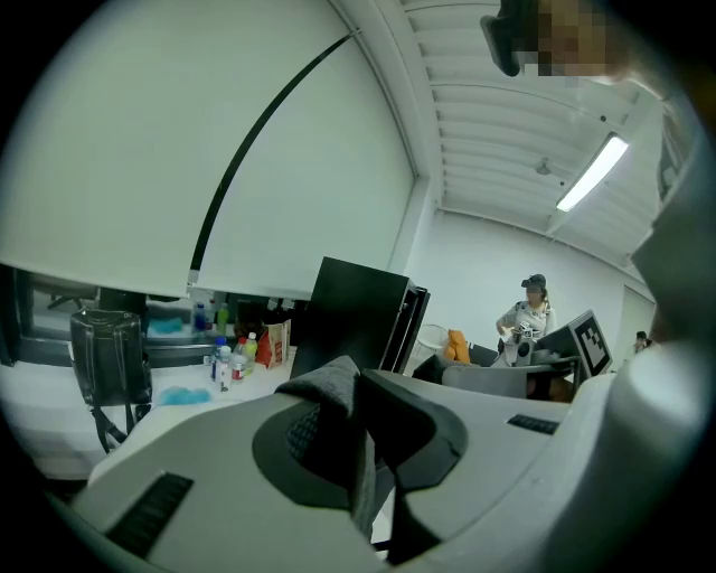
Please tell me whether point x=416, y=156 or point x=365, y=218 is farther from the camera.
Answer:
point x=416, y=156
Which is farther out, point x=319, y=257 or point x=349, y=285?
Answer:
point x=319, y=257
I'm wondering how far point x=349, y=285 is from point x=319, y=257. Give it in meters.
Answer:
0.473 m
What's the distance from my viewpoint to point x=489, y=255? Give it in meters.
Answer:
2.316 m
